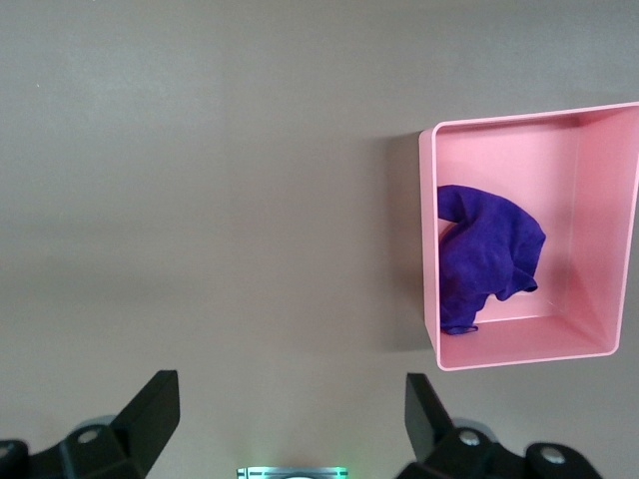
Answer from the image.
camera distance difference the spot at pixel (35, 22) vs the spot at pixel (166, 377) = 35 centimeters.
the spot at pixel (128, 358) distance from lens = 62 centimeters.
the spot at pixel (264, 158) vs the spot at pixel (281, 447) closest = The spot at pixel (264, 158).
